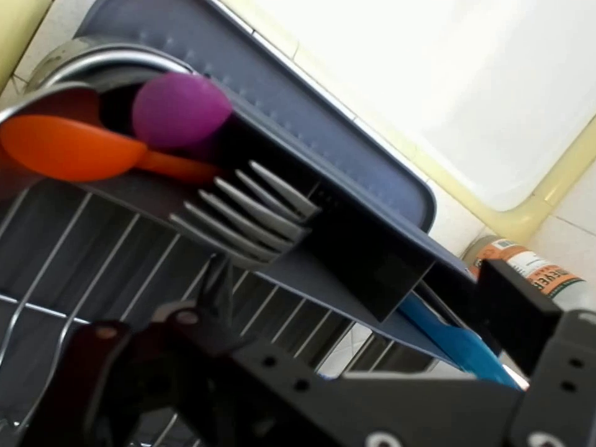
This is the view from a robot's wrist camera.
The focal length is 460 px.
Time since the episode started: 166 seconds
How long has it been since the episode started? 166 seconds
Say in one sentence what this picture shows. A dark gripper is over a wire dish rack with a utensil holder containing a fork and colourful utensils, next to a white basin with a yellowish rim.
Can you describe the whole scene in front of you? Your dark gripper reaches in from the bottom of the view, over a wire dish rack. A dark utensil holder there contains a metal fork, an orange spoon and something purple and rounded, with a blue item further along. Beyond it are a grey tray, a white basin with a yellowish rim, and a labelled container on a tiled surface.
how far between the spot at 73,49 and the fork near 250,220 102 mm.
